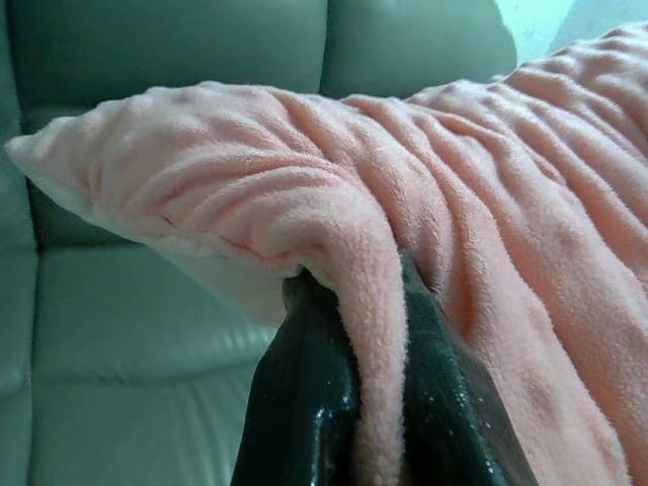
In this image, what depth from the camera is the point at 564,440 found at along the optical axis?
8.1cm

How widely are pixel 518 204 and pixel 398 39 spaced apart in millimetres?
906

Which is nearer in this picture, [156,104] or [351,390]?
[351,390]

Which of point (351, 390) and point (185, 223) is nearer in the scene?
point (351, 390)

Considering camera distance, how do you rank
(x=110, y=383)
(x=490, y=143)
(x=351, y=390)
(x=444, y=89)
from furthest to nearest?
(x=110, y=383) > (x=444, y=89) > (x=490, y=143) > (x=351, y=390)

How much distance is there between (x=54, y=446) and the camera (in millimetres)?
440

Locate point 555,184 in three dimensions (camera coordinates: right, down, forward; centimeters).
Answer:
(7.1, -1.7, 12.9)

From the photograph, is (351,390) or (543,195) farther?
(543,195)

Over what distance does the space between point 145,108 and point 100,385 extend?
498 mm

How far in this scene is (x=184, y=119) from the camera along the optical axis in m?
0.127

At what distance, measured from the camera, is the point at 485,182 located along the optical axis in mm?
121

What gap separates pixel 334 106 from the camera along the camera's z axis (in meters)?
0.133

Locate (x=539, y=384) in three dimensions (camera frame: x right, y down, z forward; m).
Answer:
(0.043, 0.030, 0.085)

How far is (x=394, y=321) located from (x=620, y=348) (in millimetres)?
69

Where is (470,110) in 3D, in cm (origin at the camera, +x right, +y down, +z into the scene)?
(5.3, -4.9, 15.6)

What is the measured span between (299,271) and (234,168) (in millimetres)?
44

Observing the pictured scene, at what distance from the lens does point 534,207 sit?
118mm

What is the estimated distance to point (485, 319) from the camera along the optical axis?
0.291ft

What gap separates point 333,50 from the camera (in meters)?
0.876

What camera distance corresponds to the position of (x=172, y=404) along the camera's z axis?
52.2cm

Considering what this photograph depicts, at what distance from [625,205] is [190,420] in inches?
20.47

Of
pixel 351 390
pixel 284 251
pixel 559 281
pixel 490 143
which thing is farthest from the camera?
pixel 490 143

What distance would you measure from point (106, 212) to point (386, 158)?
0.297 feet
